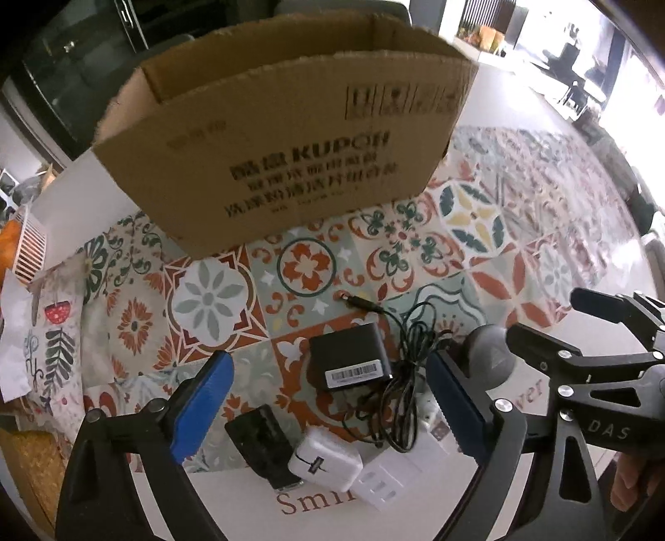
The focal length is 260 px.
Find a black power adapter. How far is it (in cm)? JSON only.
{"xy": [349, 357], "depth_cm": 16.6}
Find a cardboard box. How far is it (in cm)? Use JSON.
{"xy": [252, 130], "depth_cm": 11.4}
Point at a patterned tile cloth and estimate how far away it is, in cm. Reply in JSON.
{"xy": [520, 218], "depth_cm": 23.7}
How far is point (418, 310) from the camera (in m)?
0.206
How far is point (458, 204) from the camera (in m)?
0.239
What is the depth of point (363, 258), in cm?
21.9
